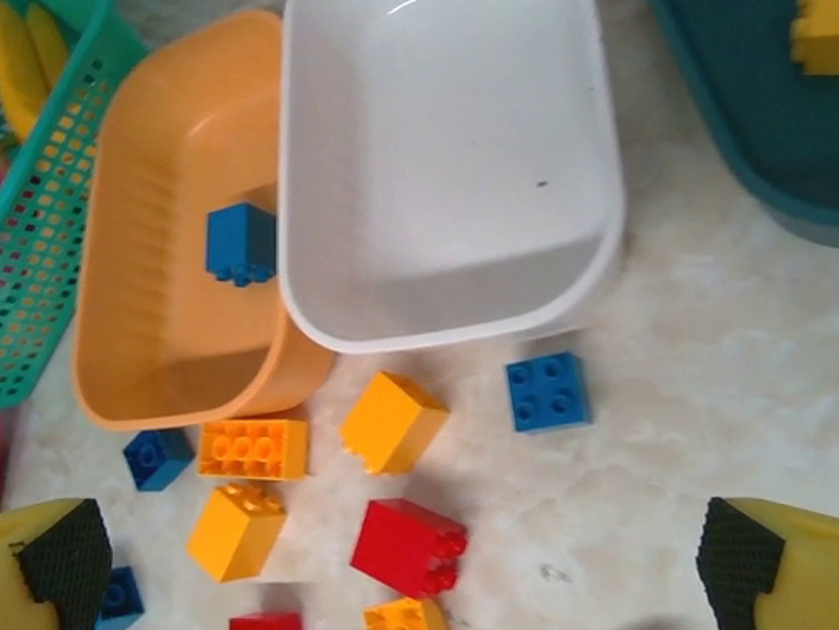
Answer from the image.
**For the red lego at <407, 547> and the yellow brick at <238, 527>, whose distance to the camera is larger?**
the yellow brick

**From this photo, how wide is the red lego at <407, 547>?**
about 4.8 cm

